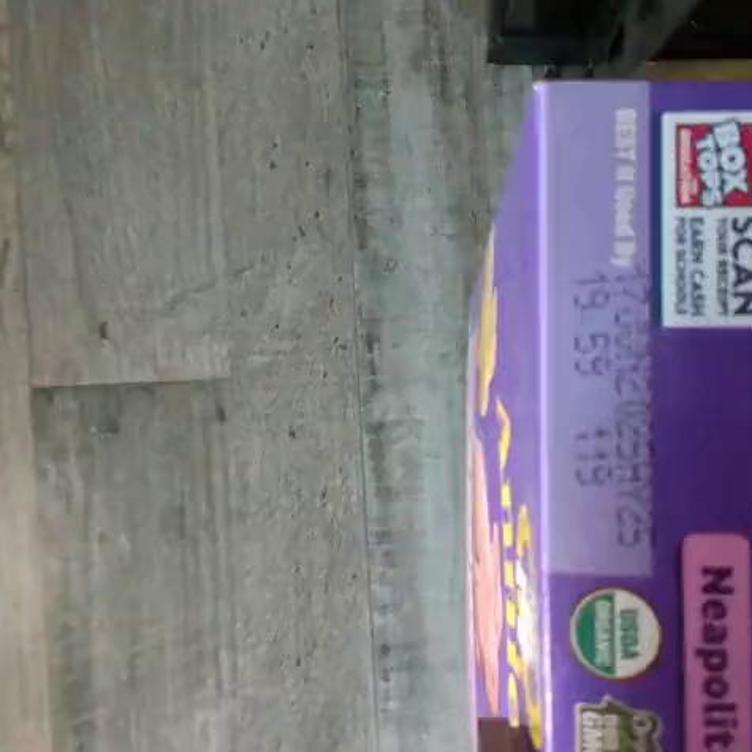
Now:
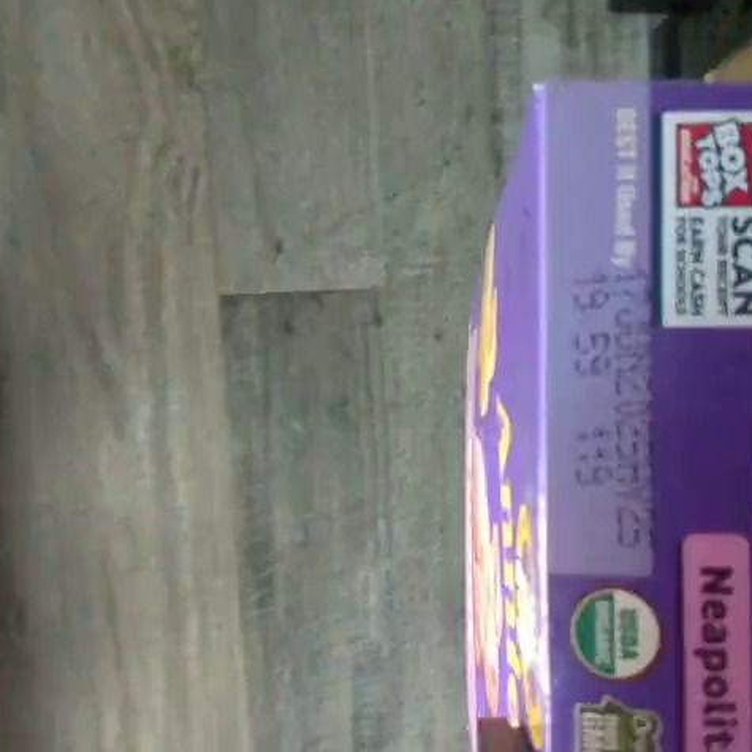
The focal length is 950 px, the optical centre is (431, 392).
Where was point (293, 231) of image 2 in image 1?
[121, 312]
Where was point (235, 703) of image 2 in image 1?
out of view
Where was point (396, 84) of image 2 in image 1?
[242, 144]
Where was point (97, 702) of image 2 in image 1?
out of view
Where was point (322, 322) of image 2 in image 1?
[154, 417]
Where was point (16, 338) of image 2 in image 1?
out of view
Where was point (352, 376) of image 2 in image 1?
[190, 480]
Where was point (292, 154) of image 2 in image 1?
[119, 223]
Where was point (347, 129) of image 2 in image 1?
[185, 194]
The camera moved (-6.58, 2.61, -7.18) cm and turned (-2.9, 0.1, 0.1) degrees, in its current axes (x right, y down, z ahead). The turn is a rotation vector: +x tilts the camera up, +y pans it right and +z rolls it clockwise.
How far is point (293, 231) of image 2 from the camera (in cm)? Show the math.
In image 1: (121, 312)
Lens distortion: small
Without the rotation = (121, 312) rotated by (2.9, -0.1, -0.1) degrees = (117, 264)
Parallax in x = 117 - 293 = -176 px
Pixels from centre = 117 - 431 = -314 px
Depth = (focal length * move right - pixels from centre * move ahead) / parallax = (950 * (-6.58) - (-314) * (-7.18)) / (-176) = (-6251 - 2254.52) / (-176) = -8505.52 / (-176) = 48.3 cm
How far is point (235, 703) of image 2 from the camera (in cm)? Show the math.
In image 1: out of view, so can't triangulate
Depth ~ 50.2 cm
